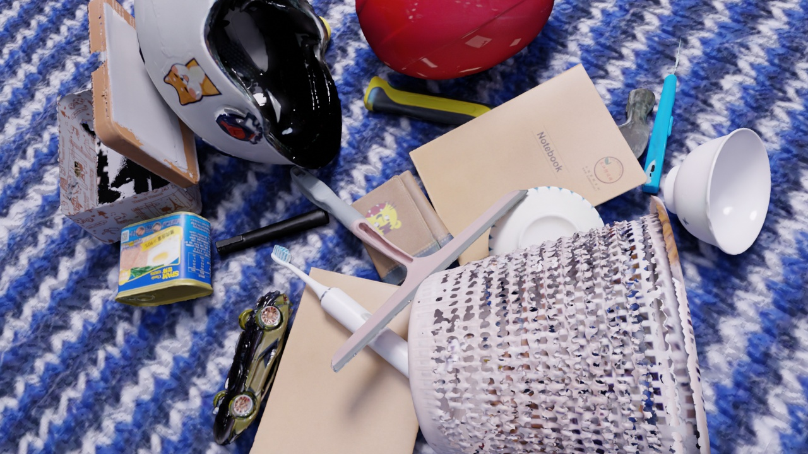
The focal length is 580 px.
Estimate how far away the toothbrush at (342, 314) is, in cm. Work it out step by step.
Opposite edges: (272, 250), (408, 361)
Actual span across the line of sight: about 17.1 cm
Span in pixels = sqrt((408 - 272)^2 + (361 - 250)^2) = 176 px
Distance from the camera = focal length * actual span / span in pixels = 580 * 17.1 / 176 = 56.4 cm
